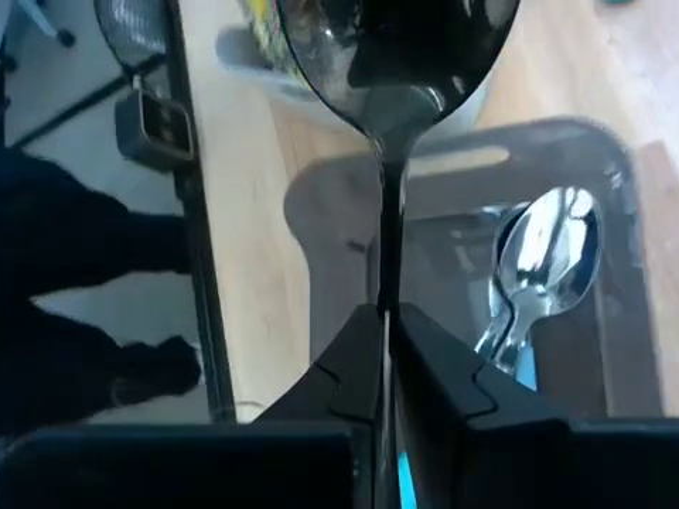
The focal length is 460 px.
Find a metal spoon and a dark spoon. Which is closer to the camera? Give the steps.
Metal spoon: pixel (553, 246), depth ≈ 22.8 cm
Dark spoon: pixel (396, 57), depth ≈ 8.8 cm
Compare the depths: 8.8 < 22.8
Closer: dark spoon
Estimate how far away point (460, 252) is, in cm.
25.4
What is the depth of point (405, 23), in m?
0.086
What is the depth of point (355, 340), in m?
0.087
